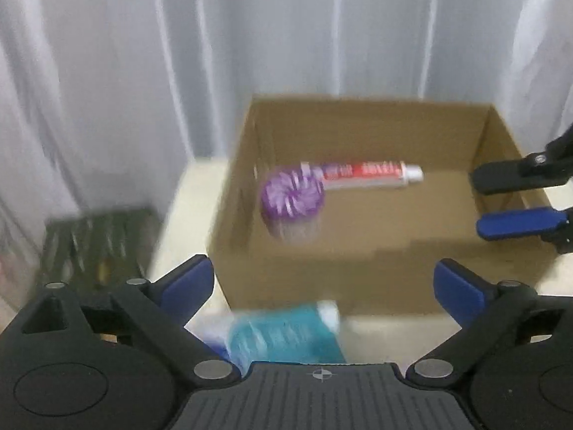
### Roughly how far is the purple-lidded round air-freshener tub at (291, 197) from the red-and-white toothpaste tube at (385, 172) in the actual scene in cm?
13 cm

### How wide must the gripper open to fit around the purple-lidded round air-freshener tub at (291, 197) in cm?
7 cm

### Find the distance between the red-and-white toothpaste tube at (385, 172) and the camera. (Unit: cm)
47 cm

